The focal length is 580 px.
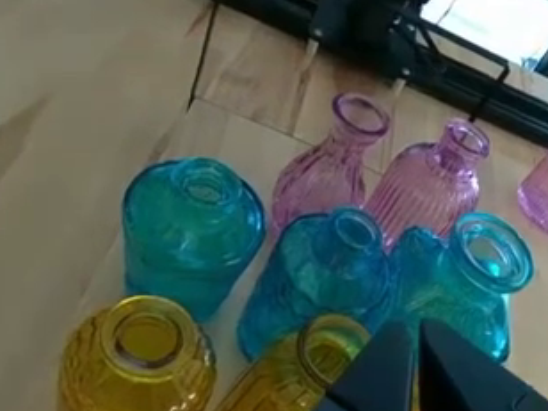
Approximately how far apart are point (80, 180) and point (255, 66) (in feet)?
0.783

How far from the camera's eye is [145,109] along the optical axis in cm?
51.7

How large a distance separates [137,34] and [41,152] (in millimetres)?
185

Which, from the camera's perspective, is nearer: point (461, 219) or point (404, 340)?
point (404, 340)

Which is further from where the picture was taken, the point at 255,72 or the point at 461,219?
the point at 255,72

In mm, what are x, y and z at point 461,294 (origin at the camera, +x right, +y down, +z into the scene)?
(89, 42, 264)

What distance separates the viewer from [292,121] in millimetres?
567

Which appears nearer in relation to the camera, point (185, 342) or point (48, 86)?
point (185, 342)

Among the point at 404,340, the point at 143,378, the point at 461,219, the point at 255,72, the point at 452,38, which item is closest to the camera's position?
the point at 404,340

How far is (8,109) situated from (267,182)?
0.665 ft

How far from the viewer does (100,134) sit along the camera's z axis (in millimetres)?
482

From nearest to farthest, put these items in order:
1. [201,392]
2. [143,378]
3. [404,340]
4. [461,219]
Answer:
[404,340]
[143,378]
[201,392]
[461,219]

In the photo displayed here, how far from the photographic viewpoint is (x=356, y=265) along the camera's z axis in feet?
0.941

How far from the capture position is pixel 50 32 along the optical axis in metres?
0.545

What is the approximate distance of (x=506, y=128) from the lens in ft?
2.273

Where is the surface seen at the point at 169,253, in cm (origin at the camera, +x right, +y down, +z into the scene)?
(-4.8, 2.3, 28.5)

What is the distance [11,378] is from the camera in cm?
33.6

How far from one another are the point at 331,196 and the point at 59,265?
180 millimetres

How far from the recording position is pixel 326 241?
28.6 cm

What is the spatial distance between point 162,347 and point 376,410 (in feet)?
0.558

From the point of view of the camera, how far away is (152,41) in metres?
0.584

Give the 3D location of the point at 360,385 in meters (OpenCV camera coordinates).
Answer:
(0.011, 0.024, 0.074)

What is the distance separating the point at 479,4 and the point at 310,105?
2949 mm
